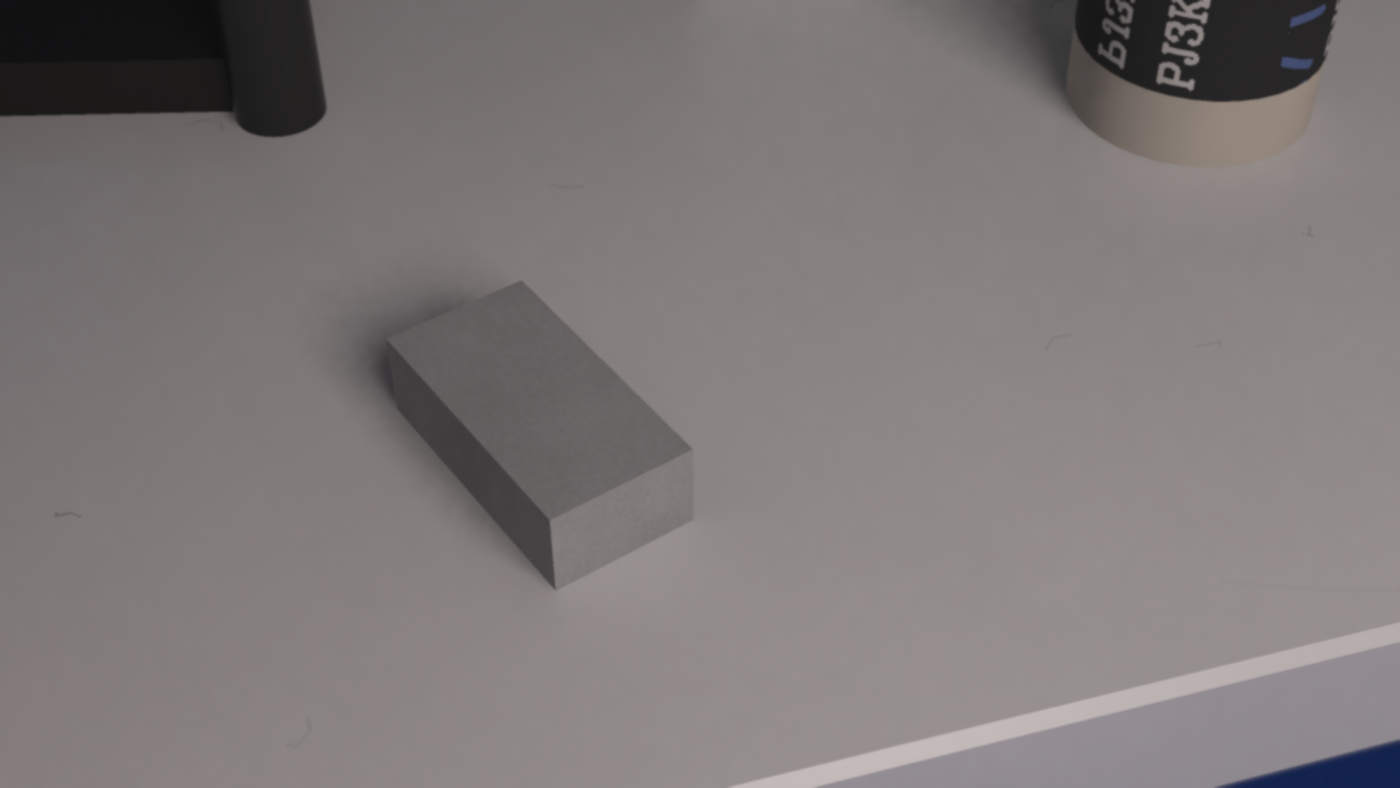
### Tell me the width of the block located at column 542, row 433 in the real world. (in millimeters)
29

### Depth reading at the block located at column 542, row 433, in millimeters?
298

